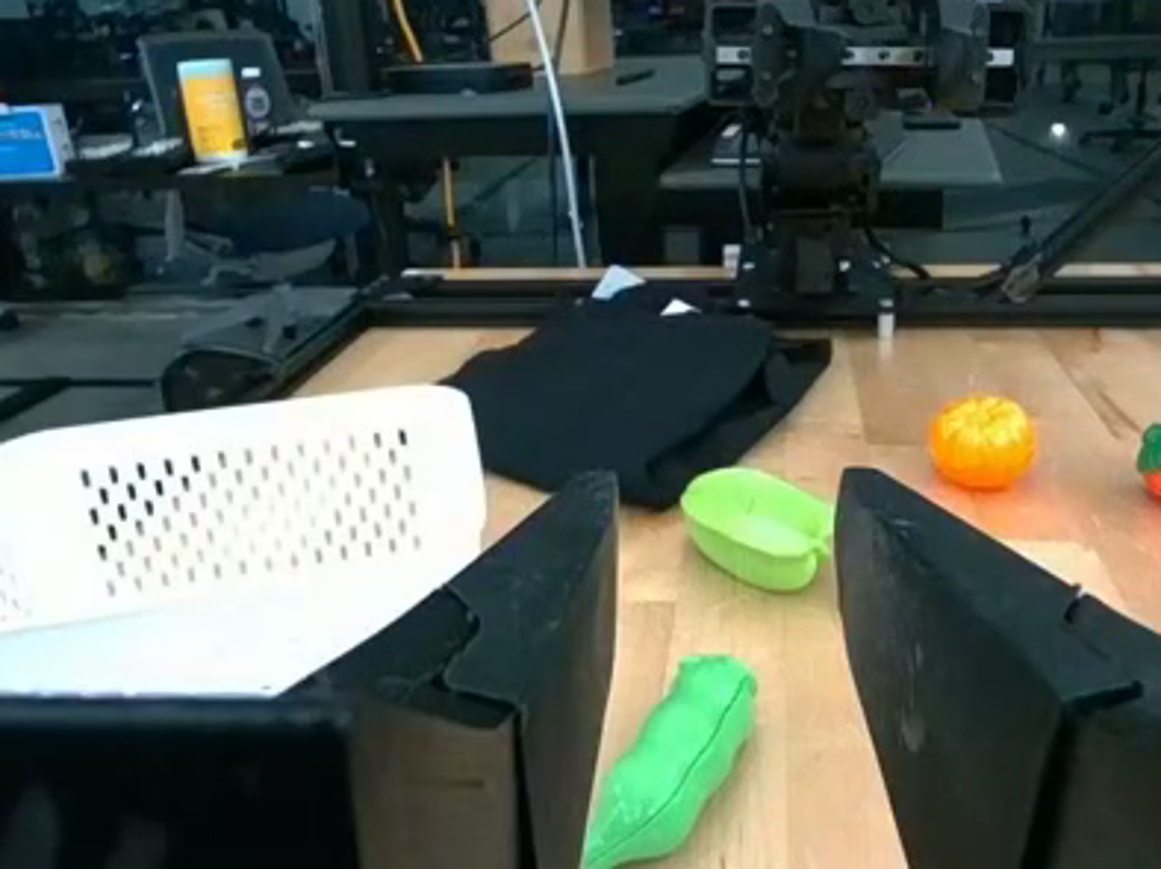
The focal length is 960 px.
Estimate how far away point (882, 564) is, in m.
0.09
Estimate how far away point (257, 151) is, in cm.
208.2
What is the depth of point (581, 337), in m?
0.67
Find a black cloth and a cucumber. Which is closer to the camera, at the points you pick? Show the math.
Black cloth: pixel (640, 396), depth ≈ 57.6 cm
Cucumber: pixel (673, 767), depth ≈ 28.8 cm
Compare the depths: 28.8 < 57.6
Answer: cucumber
